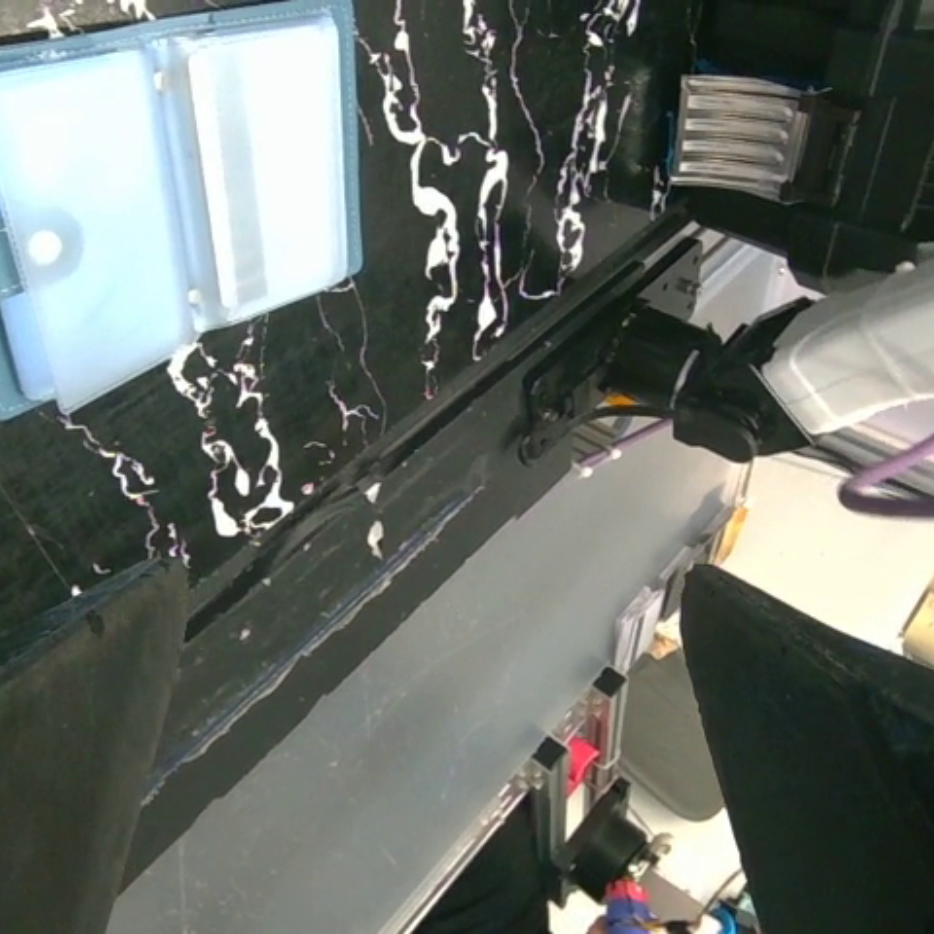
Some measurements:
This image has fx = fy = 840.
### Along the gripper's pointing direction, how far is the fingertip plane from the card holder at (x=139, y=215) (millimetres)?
~143 mm.

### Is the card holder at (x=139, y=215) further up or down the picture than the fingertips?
Up.

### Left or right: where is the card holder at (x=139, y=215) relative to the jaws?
Left.

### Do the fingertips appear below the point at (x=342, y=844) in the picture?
No.

